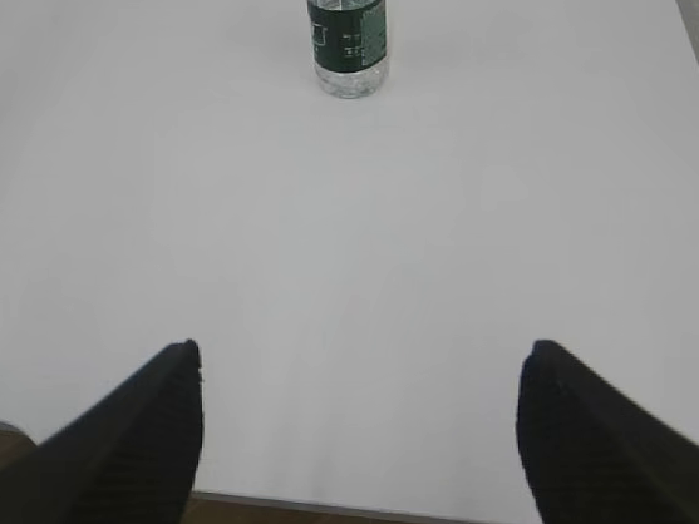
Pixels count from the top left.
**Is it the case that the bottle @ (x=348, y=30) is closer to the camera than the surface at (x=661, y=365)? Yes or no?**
No.

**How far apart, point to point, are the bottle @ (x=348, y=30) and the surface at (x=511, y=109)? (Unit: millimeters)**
140 mm.

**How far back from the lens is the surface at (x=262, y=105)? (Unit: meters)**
0.490 m.

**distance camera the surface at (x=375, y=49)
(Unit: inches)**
17.9 in.

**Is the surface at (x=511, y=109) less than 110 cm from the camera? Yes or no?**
Yes.

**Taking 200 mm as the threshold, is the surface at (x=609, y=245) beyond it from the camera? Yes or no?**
Yes.

